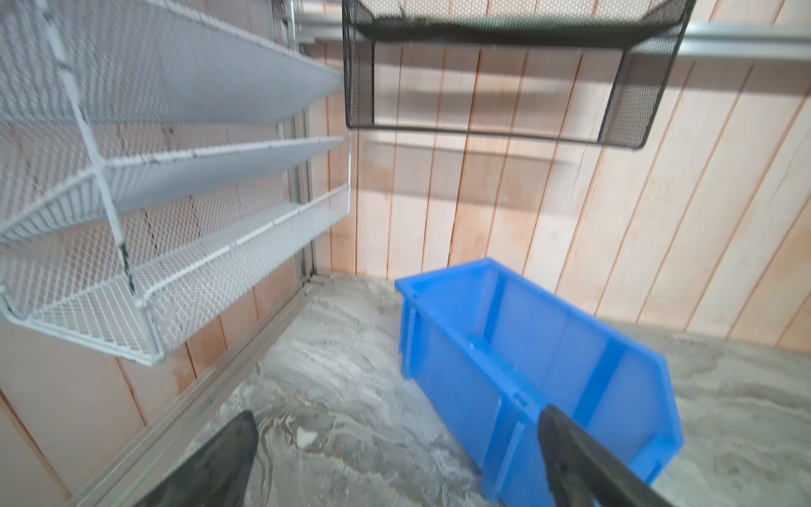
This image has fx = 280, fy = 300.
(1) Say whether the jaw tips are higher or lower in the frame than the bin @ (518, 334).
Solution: lower
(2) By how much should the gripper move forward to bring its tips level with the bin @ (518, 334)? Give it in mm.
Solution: 217 mm
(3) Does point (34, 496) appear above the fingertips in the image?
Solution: no
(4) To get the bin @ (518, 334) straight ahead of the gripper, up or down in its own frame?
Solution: down
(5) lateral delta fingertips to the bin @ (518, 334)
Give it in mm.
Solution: right by 154 mm
